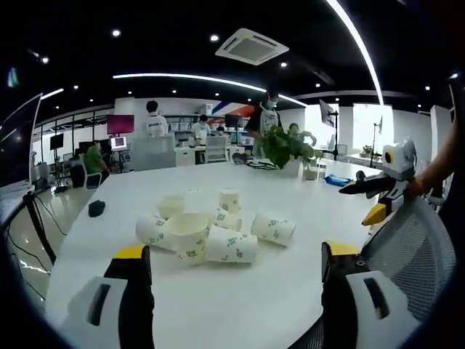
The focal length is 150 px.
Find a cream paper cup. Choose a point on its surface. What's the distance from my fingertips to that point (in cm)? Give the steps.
Where the fingertips would meet: at (233, 233), depth ≈ 12.4 cm
Cream paper cup: at (228, 195), depth ≈ 38.5 cm
Forward = object depth - fingertip depth = 38.5 - 12.4 = 26.1 cm
Right of the fingertips ≈ -1.7 cm
Down from the fingertips ≈ 0.4 cm
Straight-line distance = sqrt(forward^2 + right^2 + down^2) = sqrt(26.1^2 + (-1.7)^2 + 0.4^2) = 26.2 cm
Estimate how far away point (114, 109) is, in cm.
346.2
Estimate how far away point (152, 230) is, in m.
0.257
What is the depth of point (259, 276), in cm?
22.2
